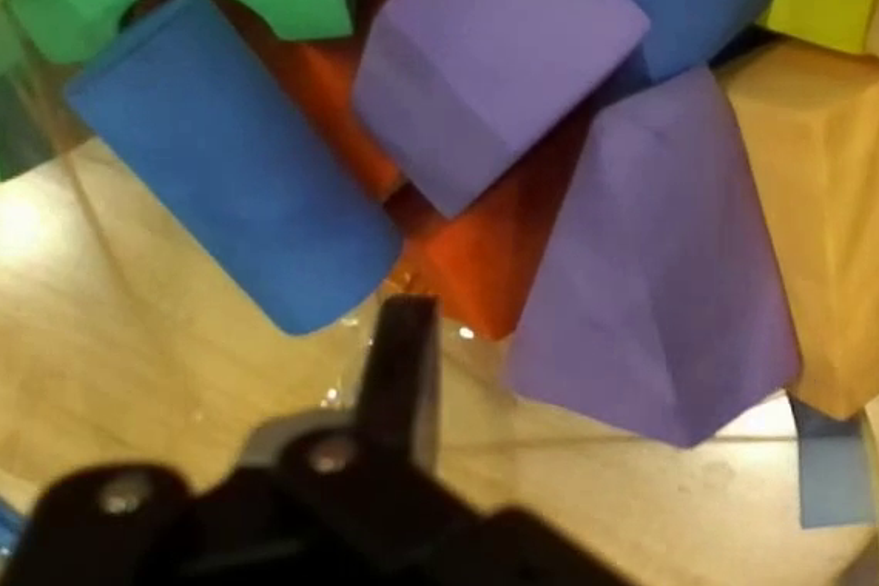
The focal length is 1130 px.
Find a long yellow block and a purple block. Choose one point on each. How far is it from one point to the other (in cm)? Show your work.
Long yellow block: at (833, 113), depth ~ 23.3 cm
Purple block: at (656, 336), depth ~ 24.4 cm
Difference across the image ~ 5.9 cm
Depth difference = 24.4 - 23.3 = 1.1 cm
Distance = sqrt(difference across the image**2 + depth difference**2) = sqrt(5.9**2 + 1.1**2) = 6.0 cm
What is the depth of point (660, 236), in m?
0.239
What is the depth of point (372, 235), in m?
0.271
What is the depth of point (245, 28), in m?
0.277
